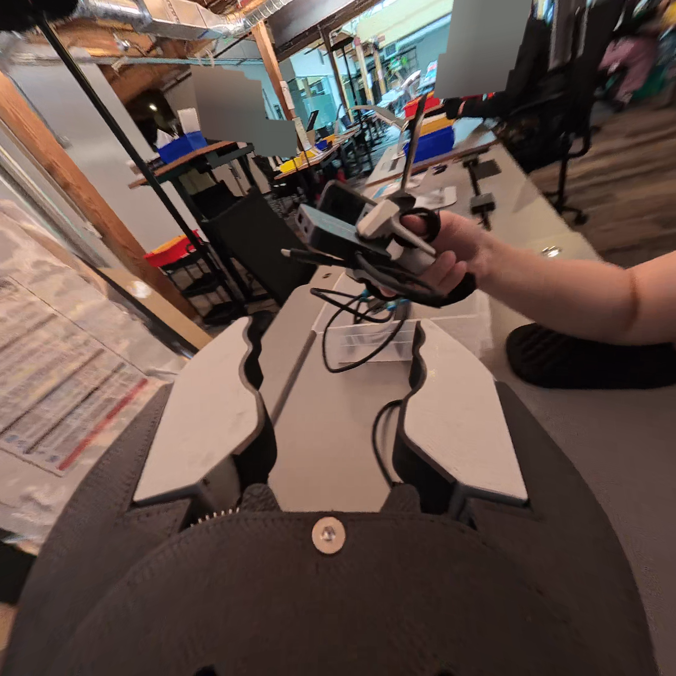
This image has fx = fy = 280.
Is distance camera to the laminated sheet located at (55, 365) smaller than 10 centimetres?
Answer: No
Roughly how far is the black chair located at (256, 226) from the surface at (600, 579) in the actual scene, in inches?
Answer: Approx. 47.9 inches
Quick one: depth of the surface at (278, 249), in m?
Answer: Approx. 1.162 metres
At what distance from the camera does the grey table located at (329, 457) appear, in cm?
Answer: Approx. 42.6 centimetres
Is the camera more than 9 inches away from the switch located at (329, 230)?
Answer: No
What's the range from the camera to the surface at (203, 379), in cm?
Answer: Approx. 9.0 centimetres
